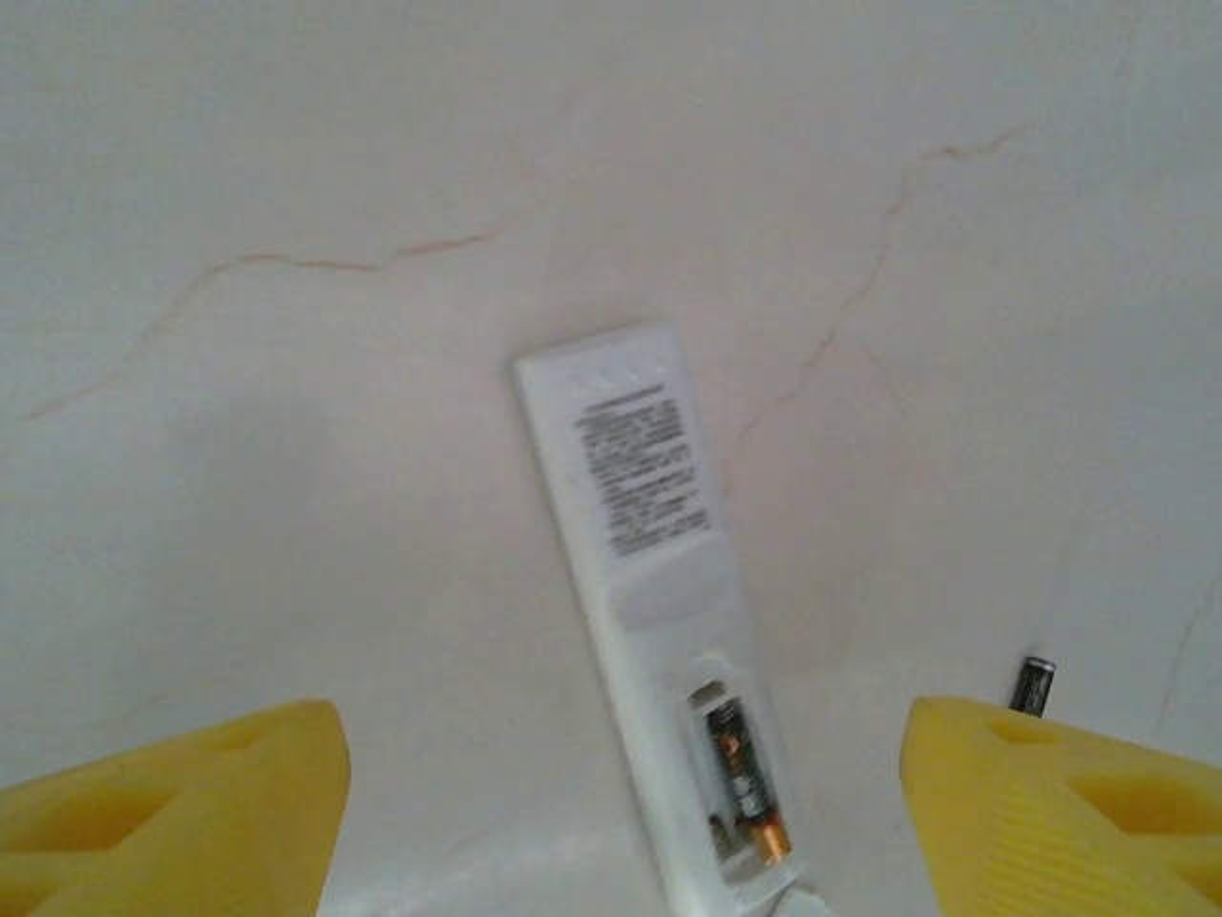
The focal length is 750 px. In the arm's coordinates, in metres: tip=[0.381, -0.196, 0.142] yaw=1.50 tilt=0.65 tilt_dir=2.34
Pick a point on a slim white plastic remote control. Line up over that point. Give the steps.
Slim white plastic remote control: pixel (608, 396)
Spot straight below the gripper: (421, 596)
Error right in the image ≈ 0.047 m
Error up in the image ≈ 0.053 m
Image right, in the arm's axes = (cos(yaw), sin(yaw)) = (cos(1.50), sin(1.50)) = (0.071, 0.997)
Image up, in the arm's axes = (-sin(yaw), cos(yaw)) = (-0.997, 0.071)
Move = error right × image right + error up × image up = 0.047 × (0.071, 0.997) + 0.053 × (-0.997, 0.071) = (-0.050, 0.051) m
Goal = tip + move = (0.381, -0.196) + (-0.050, 0.051) = (0.331, -0.145) m
Distance to move = √((-0.050)² + 0.051²) = 0.071 m
Lined up before moving (within 0.02 m)? 0.071 ≥ 0.02, so no
